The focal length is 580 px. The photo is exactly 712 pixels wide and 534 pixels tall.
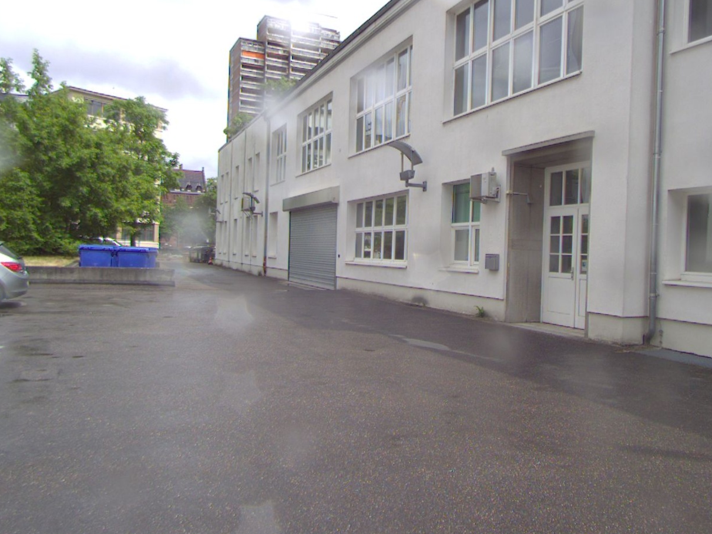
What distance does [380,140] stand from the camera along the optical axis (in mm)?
17921

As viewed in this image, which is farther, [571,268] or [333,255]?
[333,255]

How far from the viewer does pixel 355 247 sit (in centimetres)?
2095

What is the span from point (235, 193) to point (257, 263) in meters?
7.86

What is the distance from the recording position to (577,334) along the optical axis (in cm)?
1011

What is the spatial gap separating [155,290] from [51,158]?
10933mm

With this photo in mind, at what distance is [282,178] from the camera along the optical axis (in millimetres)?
28455

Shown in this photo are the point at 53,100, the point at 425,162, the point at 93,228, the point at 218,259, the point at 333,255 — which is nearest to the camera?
the point at 425,162

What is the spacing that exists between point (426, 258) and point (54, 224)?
18.5 metres

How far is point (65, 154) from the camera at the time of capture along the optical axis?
2516cm

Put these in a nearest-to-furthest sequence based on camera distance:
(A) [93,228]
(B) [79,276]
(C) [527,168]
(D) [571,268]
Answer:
1. (D) [571,268]
2. (C) [527,168]
3. (B) [79,276]
4. (A) [93,228]

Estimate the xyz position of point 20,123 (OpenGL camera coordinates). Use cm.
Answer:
(-1404, 577, -2411)

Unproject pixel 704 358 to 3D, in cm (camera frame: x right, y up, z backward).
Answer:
(504, -126, -838)

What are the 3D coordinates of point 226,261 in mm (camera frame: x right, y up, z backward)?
(-9143, 394, -40855)

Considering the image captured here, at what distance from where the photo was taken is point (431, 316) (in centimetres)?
1253

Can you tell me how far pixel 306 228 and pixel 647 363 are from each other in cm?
1734

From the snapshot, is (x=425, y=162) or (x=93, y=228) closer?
(x=425, y=162)

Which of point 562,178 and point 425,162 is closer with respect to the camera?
point 562,178

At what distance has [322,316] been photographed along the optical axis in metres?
12.4

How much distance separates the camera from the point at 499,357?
12.6 m

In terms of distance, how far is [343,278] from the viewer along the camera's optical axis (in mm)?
20863

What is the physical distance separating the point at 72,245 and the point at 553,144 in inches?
829

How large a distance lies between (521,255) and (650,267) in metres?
3.20
